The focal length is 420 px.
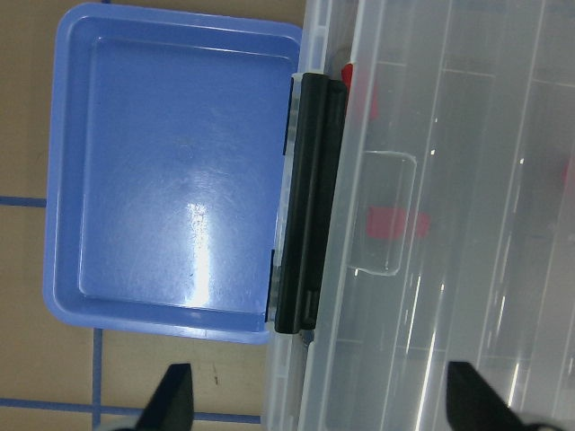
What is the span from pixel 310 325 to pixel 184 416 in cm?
17.2

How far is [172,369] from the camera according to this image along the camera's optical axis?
0.452 ft

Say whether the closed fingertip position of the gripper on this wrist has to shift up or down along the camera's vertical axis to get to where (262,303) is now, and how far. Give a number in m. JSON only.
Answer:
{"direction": "down", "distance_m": 0.041}

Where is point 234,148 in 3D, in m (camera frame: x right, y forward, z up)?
(-0.061, 0.449, 0.072)

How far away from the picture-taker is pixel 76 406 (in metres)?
0.477

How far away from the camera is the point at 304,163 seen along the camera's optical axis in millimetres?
280

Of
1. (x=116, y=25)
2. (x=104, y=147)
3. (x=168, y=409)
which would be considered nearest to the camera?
(x=168, y=409)

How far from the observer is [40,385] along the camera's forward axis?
47.4 cm

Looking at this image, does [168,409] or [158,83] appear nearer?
[168,409]

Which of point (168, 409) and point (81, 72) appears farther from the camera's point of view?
point (81, 72)

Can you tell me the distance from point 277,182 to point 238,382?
23.1 cm

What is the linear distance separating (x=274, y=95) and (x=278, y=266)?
224 mm

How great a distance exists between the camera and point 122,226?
0.456 m

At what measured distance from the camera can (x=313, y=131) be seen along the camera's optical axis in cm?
27.8

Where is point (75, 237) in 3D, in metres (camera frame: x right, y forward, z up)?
(-0.234, 0.451, -0.024)

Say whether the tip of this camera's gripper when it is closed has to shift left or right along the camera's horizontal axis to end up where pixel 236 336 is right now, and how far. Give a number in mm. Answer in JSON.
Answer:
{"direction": "left", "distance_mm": 70}

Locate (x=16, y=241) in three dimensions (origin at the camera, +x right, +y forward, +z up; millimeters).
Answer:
(-304, 458, -30)

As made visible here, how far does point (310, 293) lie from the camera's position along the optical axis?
11.58 inches

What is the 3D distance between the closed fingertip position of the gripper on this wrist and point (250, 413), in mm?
364

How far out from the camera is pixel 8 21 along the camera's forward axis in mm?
437

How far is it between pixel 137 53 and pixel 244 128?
0.138 m

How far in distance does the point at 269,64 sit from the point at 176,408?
38.5cm

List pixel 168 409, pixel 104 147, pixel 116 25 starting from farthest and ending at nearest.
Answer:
pixel 104 147 → pixel 116 25 → pixel 168 409

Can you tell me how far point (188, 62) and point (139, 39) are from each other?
5.4 centimetres

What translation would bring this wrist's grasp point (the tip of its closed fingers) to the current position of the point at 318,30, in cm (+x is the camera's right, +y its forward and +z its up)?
(0.6, 11.6, 18.2)

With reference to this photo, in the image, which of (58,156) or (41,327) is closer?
(58,156)

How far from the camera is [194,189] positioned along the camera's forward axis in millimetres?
453
